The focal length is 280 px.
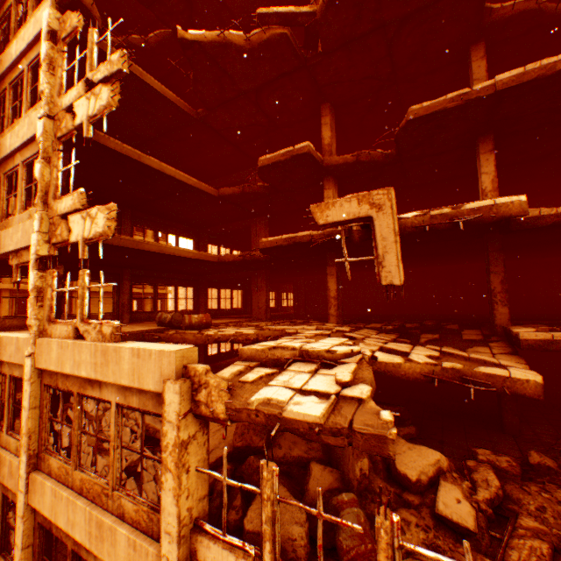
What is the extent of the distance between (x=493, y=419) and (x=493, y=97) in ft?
30.0

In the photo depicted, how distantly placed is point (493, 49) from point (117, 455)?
14952 millimetres

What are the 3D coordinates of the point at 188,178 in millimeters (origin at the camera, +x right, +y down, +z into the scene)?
(-3715, -4141, 11375)

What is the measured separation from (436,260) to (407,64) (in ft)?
27.0

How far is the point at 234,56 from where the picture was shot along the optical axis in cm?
902

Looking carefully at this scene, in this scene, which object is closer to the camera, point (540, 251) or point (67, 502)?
point (67, 502)

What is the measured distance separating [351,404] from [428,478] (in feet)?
10.1

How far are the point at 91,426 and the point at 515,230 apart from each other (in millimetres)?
13244

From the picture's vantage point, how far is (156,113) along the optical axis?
37.8ft

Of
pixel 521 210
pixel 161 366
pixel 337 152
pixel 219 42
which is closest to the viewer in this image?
pixel 161 366

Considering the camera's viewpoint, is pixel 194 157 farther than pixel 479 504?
Yes

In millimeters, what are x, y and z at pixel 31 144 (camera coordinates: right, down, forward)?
(-7008, -3831, 7883)

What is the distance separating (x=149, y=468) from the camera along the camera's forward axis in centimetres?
652

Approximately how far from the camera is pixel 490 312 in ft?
27.3

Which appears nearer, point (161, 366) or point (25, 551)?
point (161, 366)

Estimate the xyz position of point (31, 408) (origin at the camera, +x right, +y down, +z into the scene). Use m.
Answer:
(-5.76, 2.95, 6.50)

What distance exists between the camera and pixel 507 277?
46.4 feet

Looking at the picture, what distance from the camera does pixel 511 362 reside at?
623 cm

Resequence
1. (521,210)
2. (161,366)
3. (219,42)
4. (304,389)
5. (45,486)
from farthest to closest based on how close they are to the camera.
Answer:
1. (219,42)
2. (45,486)
3. (521,210)
4. (161,366)
5. (304,389)

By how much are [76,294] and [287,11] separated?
27852mm

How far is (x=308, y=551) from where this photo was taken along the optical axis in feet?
13.1

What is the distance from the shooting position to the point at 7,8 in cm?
965

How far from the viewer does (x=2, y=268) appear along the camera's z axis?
9898 millimetres
